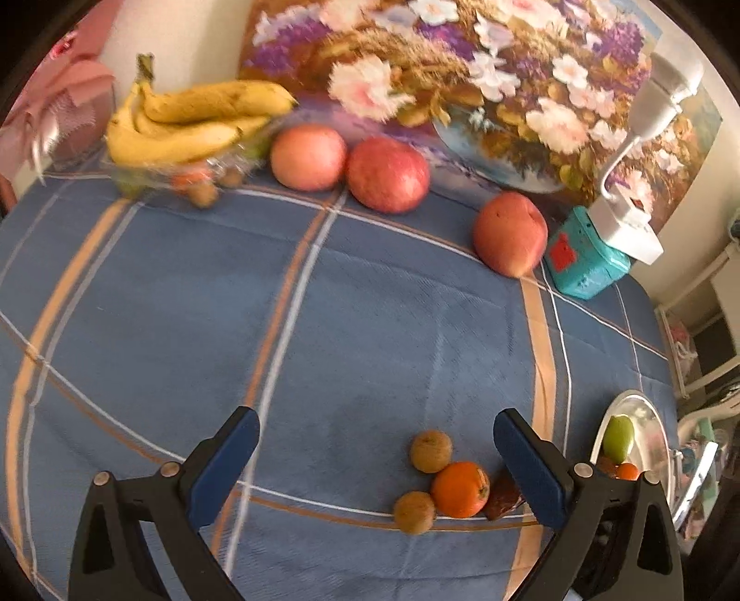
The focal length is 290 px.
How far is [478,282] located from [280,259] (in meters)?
0.16

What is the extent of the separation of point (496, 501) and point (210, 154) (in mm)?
316

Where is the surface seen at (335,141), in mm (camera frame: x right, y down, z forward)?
(-34, -158, 207)

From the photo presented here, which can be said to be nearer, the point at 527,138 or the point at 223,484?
the point at 223,484

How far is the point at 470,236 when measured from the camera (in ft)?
0.86

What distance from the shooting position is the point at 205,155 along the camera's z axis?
0.536 ft

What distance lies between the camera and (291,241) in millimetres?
203

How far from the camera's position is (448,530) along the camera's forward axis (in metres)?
0.14

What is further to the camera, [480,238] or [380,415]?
[480,238]

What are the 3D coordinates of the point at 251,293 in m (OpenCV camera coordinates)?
(-0.082, -0.021, 0.177)

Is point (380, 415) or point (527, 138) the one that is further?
point (527, 138)

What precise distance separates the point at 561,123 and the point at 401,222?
0.691ft

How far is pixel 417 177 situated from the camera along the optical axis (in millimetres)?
215

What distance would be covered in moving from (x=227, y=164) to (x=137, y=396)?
0.18m

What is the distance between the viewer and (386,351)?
0.597 ft

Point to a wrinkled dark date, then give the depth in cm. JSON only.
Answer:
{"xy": [502, 502], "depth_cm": 13.6}

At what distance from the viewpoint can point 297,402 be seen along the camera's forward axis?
15.5 centimetres

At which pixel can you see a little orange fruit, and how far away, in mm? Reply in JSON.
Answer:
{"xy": [460, 489], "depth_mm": 129}

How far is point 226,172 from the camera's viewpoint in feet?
0.64

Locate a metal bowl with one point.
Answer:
(618, 409)
